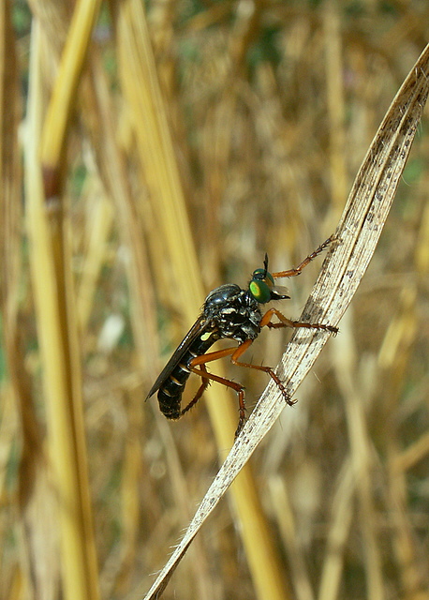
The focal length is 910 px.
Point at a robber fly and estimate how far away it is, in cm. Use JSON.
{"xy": [232, 325], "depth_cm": 7.3}
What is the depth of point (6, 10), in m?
0.060
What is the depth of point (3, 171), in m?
0.059
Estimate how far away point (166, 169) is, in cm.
5.7
